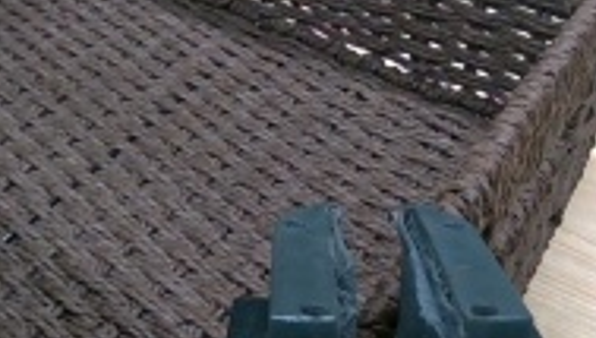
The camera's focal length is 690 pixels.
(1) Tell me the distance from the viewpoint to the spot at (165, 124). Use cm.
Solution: roughly 31.4 centimetres
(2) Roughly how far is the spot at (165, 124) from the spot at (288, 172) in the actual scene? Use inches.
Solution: roughly 2.6 inches
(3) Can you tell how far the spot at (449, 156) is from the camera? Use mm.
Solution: roughly 295 millimetres
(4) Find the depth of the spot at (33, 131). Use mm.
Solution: roughly 315 millimetres
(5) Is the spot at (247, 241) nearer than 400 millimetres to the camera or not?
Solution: yes
